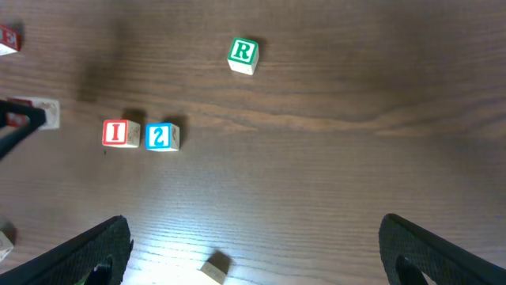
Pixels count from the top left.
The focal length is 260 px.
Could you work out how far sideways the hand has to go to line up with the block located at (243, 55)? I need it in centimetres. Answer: left: 1.0
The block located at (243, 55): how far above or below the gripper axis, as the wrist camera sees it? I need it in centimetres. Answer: up: 3.9
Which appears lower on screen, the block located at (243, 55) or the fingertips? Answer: the fingertips
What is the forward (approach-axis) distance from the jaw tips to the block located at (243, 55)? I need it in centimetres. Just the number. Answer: 24.0
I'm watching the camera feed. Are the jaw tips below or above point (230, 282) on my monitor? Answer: above
